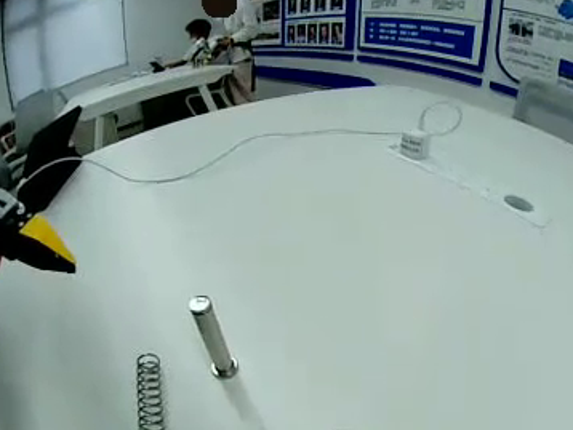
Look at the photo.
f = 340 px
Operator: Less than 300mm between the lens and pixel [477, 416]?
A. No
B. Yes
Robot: B. Yes
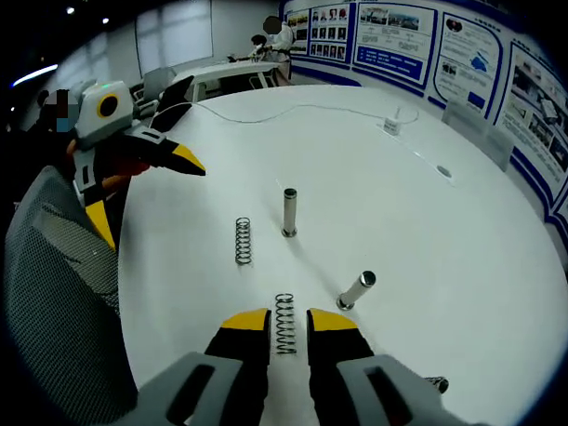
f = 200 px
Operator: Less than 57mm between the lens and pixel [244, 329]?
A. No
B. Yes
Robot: A. No
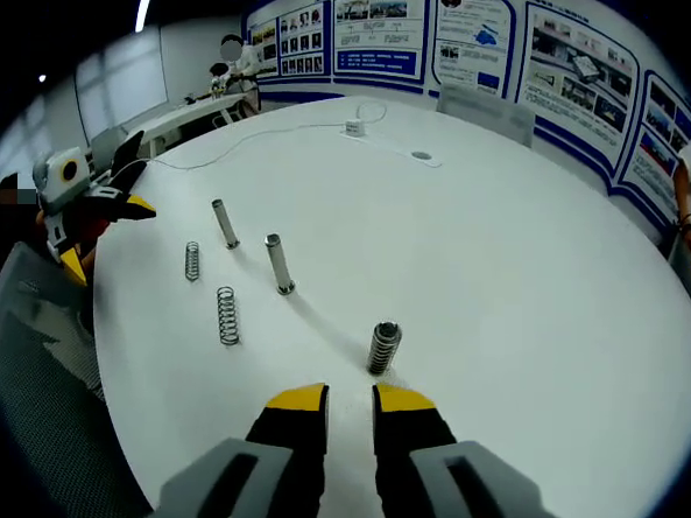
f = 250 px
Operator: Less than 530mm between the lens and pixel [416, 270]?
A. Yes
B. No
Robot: A. Yes
